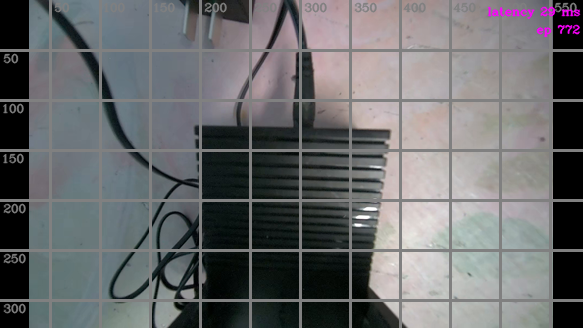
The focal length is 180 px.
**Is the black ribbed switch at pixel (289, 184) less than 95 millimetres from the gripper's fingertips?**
yes

